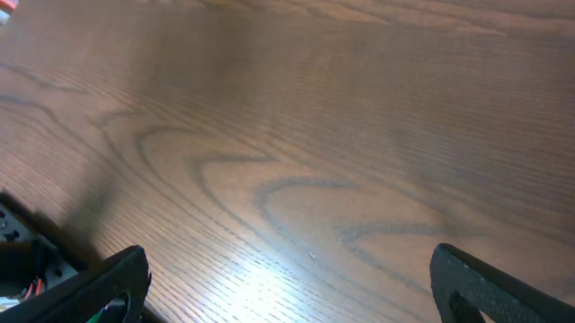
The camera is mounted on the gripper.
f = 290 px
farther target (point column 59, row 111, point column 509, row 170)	point column 59, row 111
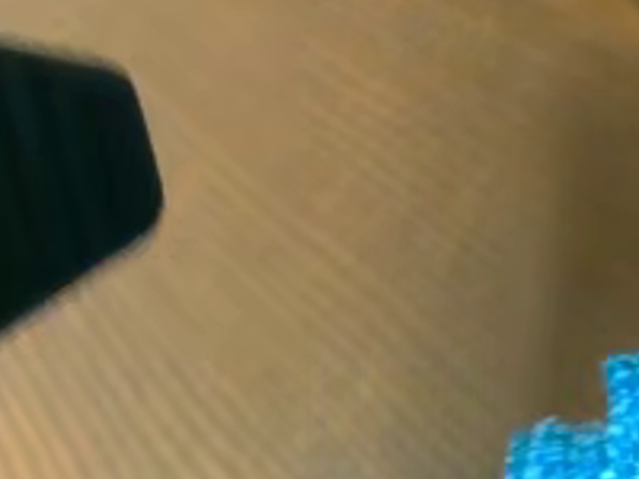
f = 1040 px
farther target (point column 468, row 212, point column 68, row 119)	point column 468, row 212
